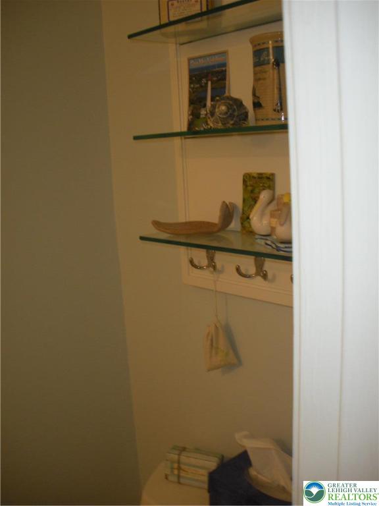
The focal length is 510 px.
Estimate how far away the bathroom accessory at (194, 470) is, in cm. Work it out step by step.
Edge pixels: (168, 451), (221, 462)
Physical size ≈ 13.3 cm
Size in pixels = √((221 - 168)² + (462 - 451)²) = 54 px
Depth = focal length · physical size / size in pixels = 510 · 13.3 / 54 = 125.6 cm
